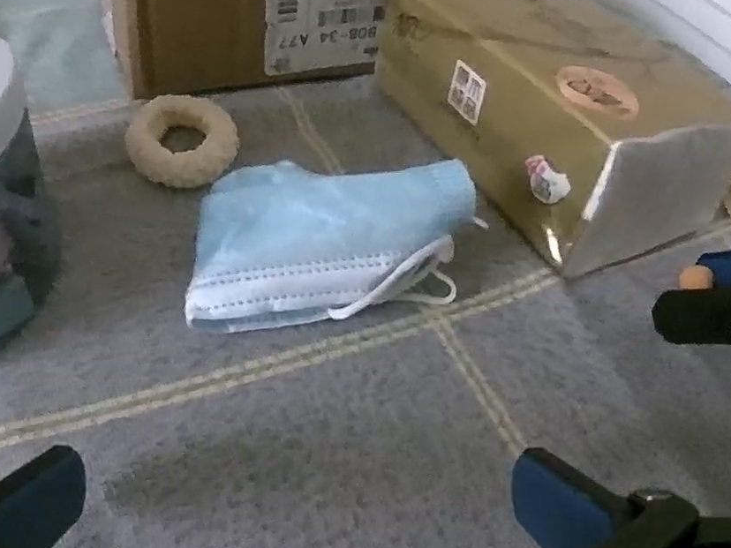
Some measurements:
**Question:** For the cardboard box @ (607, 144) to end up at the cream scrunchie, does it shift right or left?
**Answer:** left

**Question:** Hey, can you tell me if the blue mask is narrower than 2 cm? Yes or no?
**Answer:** No

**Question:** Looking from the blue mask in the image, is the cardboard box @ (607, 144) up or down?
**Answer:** up

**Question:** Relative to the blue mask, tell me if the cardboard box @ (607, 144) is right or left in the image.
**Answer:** right

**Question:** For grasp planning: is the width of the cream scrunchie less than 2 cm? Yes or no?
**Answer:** No

